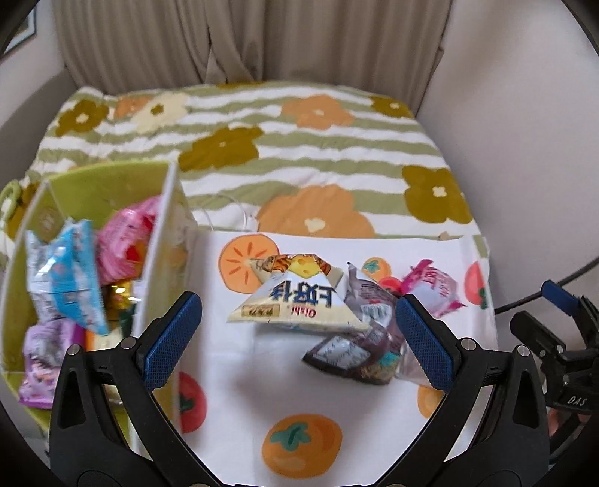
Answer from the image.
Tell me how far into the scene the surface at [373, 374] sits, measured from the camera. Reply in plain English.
Along the camera's viewing axis, the surface at [373, 374] is 21.7 cm out.
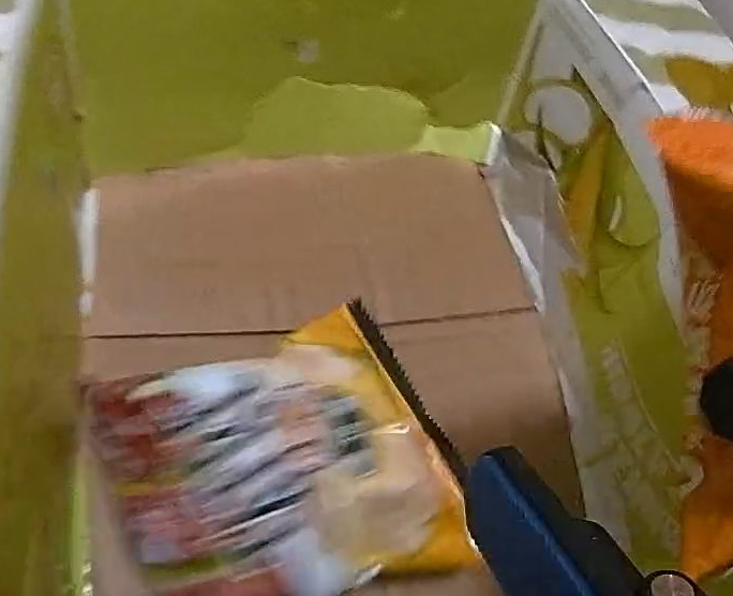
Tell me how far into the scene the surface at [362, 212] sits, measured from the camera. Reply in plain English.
Along the camera's viewing axis, the surface at [362, 212] is 37.5 cm out.
